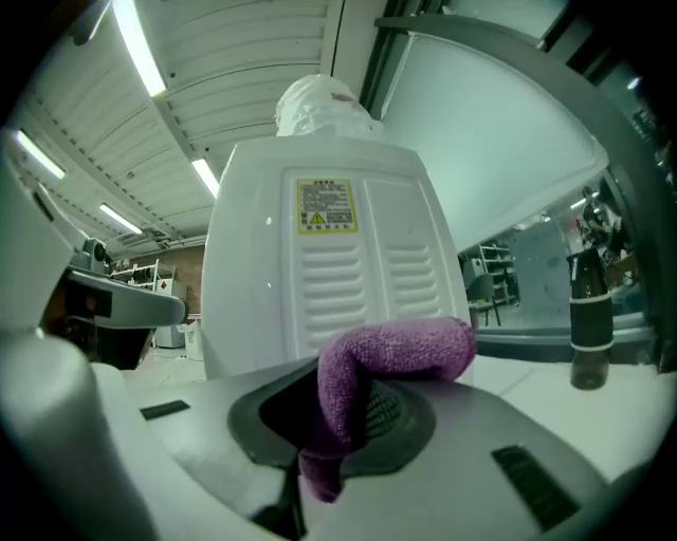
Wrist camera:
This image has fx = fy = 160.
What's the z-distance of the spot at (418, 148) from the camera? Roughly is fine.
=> 670 mm, roughly.
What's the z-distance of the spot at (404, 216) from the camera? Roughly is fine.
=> 164 mm, roughly.
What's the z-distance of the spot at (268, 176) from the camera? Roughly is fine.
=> 148 mm, roughly.
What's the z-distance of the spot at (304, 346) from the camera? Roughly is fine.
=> 120 mm, roughly.
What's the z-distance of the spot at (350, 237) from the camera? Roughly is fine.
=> 147 mm, roughly.
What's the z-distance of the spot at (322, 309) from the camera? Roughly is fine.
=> 129 mm, roughly.
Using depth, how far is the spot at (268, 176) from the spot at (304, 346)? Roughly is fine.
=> That's roughly 172 mm.
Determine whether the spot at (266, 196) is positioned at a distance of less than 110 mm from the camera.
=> No.
